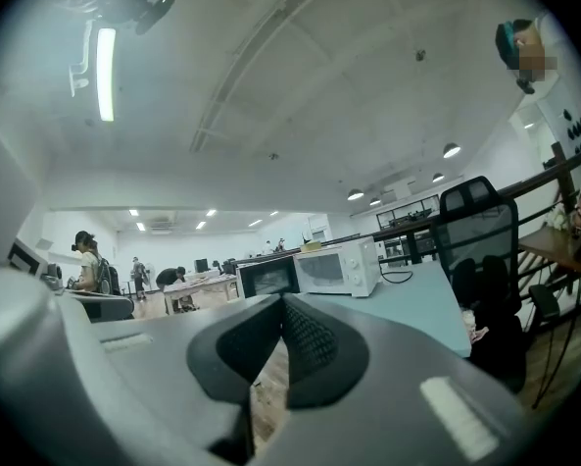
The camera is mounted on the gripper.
* **estimated 3D distance, the microwave at (337, 267) to the point at (170, 132):** 3.49 meters
* **est. distance the point at (254, 187) to the point at (283, 167):** 1.22 meters
* **lens-to-microwave at (337, 267) distance:** 0.83 meters
* **lens-to-point at (205, 203) distance:** 2.84 meters
